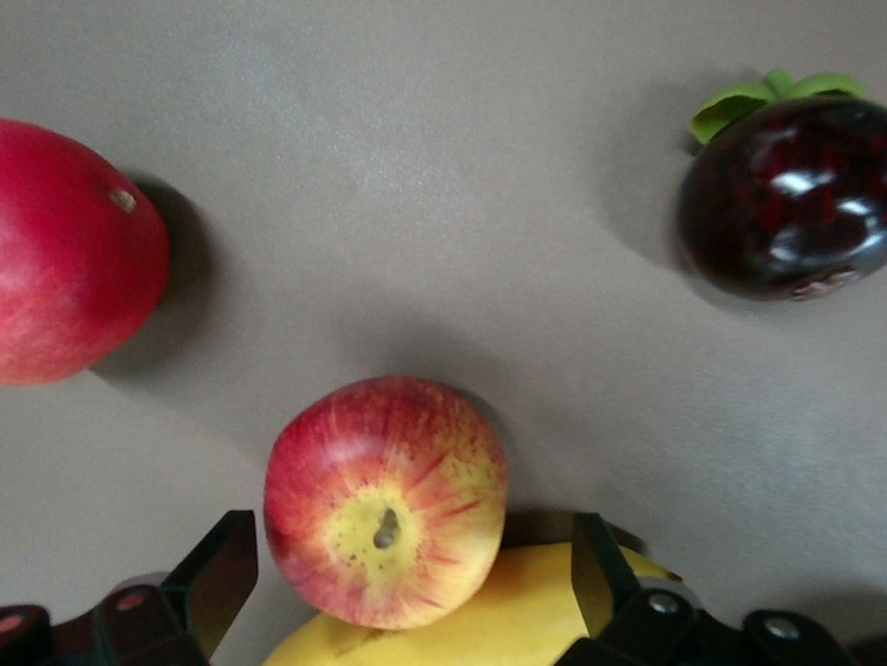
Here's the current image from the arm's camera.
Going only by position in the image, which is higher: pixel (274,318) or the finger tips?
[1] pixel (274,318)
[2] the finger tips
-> 1
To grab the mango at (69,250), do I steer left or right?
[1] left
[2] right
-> 1
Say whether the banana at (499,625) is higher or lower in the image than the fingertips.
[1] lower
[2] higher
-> 1
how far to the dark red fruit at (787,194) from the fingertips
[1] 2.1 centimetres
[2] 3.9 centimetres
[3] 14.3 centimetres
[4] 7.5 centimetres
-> 3
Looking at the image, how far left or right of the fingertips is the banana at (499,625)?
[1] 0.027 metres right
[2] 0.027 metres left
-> 1
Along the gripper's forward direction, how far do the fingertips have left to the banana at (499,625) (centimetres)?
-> 0.5 centimetres.
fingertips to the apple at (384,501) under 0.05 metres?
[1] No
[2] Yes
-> 2
